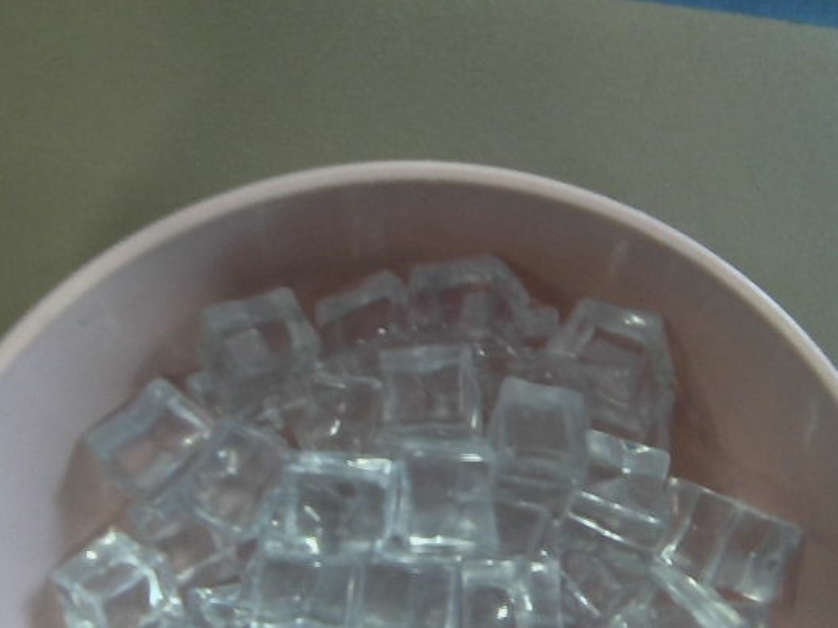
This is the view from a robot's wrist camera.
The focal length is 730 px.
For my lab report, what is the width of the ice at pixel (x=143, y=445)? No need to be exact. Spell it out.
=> three centimetres
